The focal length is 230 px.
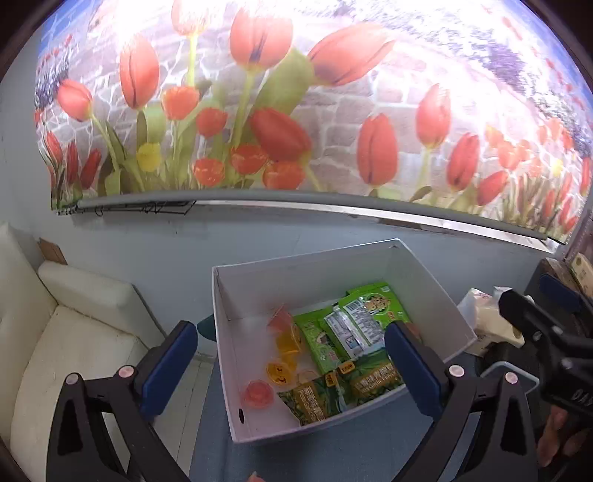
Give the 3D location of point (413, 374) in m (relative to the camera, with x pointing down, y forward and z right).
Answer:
(0.049, 0.075, 0.049)

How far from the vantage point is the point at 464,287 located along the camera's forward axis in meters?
0.452

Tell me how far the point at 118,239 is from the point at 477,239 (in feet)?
2.748

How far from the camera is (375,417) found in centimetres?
23.6

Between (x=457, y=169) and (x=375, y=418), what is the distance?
375 millimetres

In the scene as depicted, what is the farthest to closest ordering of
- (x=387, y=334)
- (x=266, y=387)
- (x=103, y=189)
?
(x=103, y=189) > (x=266, y=387) > (x=387, y=334)

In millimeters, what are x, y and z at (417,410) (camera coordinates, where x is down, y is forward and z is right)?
(222, 236, 179)

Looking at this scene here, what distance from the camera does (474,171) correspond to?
0.834 ft

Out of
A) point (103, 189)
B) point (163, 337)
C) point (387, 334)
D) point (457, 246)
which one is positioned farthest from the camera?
point (163, 337)

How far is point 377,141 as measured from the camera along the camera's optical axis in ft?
0.839

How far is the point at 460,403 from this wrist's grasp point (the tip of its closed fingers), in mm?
101

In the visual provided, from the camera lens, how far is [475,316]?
274 mm

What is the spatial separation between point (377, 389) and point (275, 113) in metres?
0.368

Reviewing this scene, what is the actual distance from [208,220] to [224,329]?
222 mm

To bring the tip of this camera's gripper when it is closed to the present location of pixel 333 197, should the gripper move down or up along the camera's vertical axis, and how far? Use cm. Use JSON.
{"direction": "up", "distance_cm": 11.5}

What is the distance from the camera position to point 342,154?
10.71 inches

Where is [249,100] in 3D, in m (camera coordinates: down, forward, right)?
(-0.195, 0.235, -0.054)

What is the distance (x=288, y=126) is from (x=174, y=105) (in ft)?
0.550

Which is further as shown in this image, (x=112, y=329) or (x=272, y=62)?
(x=112, y=329)

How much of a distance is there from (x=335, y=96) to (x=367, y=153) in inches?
3.43

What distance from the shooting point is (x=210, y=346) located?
772 millimetres

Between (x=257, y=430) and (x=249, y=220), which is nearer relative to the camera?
(x=257, y=430)

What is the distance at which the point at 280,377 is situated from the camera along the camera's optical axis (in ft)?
0.905

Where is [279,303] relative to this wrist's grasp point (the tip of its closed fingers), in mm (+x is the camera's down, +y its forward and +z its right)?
(38, 216, -20)

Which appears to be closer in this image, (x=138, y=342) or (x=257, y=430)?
(x=257, y=430)

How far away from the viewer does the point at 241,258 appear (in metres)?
0.453

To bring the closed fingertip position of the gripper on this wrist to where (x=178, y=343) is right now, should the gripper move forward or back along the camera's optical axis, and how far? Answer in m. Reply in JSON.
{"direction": "back", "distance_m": 0.045}
